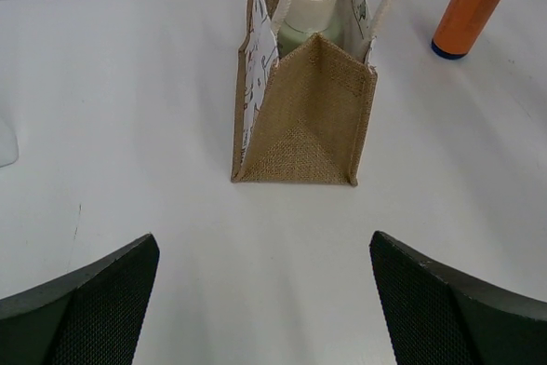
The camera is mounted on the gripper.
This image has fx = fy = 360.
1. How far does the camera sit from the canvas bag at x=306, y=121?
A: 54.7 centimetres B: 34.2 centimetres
B
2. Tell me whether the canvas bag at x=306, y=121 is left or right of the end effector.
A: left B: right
B
